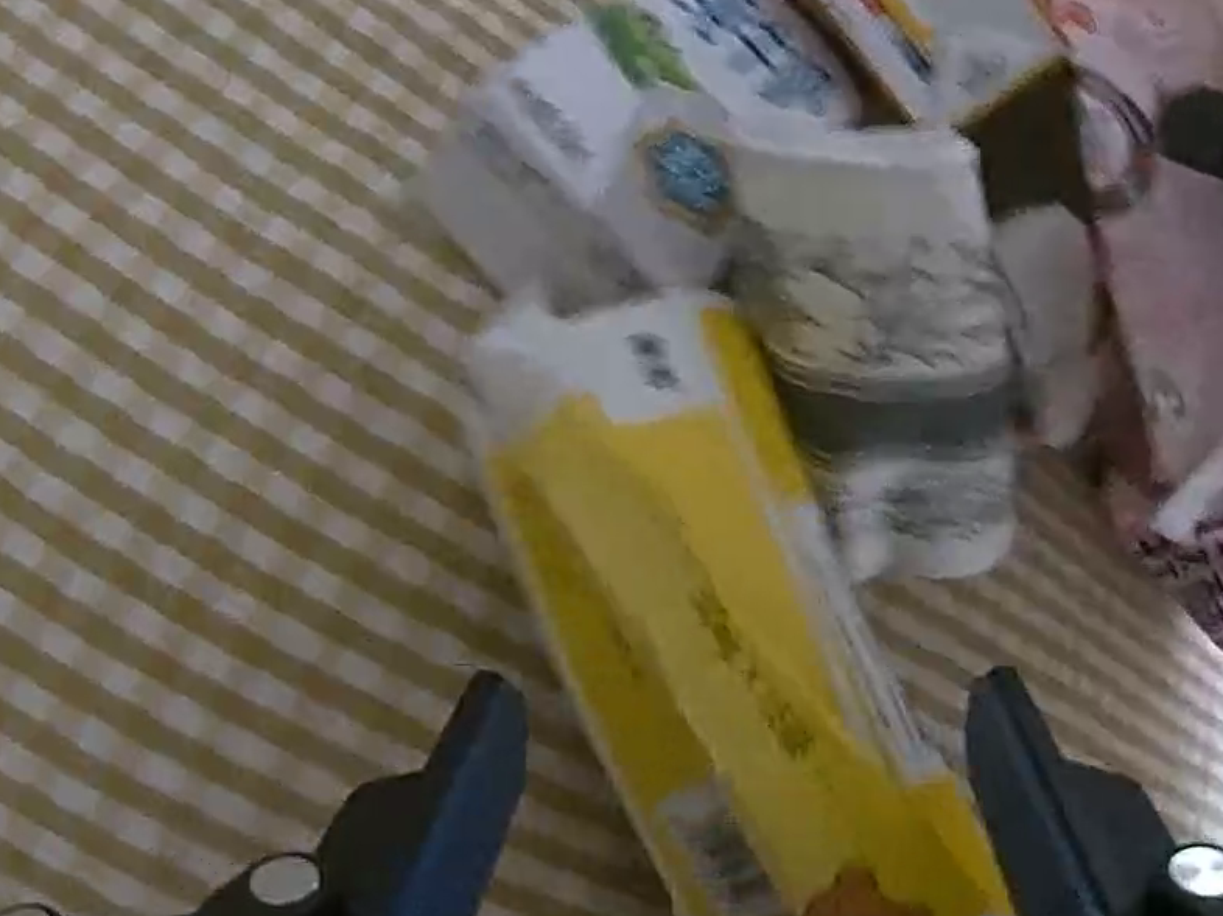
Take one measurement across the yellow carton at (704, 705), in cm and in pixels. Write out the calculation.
True size ≈ 4.5 cm
Edge pixels: (601, 754), (865, 630)
Apparent size = √((865 − 601)² + (754 − 630)²) = 292 px
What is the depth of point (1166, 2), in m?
0.201
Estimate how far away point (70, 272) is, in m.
0.127
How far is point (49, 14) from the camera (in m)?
0.129
